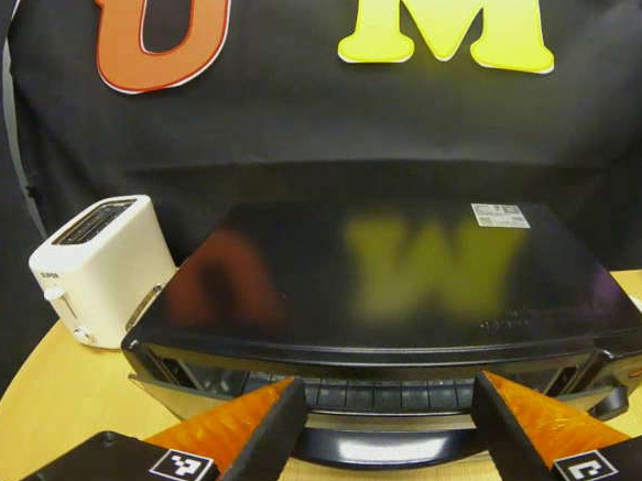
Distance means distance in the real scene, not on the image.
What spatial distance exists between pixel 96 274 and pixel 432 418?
38.2 centimetres

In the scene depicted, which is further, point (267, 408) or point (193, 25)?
point (193, 25)

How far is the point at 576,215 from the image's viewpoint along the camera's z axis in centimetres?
47.8

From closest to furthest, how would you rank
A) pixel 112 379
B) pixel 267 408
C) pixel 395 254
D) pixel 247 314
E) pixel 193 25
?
pixel 267 408
pixel 247 314
pixel 395 254
pixel 112 379
pixel 193 25

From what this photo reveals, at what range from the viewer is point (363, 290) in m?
0.202

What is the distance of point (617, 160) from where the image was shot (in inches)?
16.25

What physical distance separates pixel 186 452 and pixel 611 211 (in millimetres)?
680

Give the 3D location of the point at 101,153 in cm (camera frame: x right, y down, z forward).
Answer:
(-41.3, -17.2, 53.7)

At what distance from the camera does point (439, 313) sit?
175 millimetres

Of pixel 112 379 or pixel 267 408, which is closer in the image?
pixel 267 408

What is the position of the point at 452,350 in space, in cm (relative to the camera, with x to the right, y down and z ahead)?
(6.0, 6.0, 15.0)

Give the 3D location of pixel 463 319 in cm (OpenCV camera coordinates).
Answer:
(7.2, 4.7, 16.7)

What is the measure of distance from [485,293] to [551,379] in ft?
0.239

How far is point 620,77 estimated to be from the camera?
342 mm

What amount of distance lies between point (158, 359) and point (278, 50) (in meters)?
0.460

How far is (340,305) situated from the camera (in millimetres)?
191

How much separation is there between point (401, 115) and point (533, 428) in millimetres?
464

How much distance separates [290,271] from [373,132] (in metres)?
0.328

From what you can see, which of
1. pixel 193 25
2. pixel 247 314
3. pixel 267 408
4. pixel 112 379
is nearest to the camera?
pixel 267 408

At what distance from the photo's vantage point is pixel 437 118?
0.449 meters

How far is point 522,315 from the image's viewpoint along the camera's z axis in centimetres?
16.2

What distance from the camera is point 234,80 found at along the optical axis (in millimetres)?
464

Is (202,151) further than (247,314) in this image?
Yes
